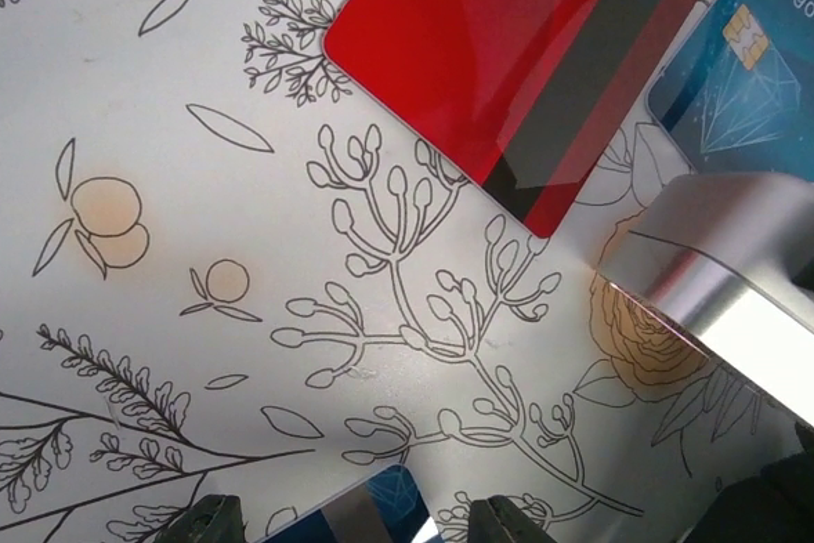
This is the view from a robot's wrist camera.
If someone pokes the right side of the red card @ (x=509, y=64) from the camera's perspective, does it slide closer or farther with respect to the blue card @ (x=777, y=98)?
Farther

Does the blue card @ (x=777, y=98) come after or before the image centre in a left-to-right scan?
After

